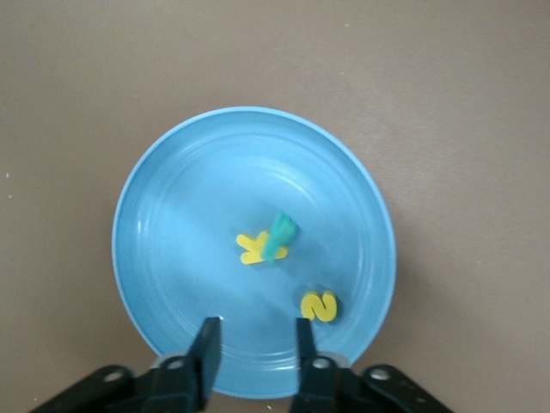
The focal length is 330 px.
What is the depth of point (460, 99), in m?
0.21
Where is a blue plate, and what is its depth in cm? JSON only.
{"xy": [215, 181], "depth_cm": 23.4}
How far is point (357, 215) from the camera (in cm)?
21.4
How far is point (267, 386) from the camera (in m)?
0.23
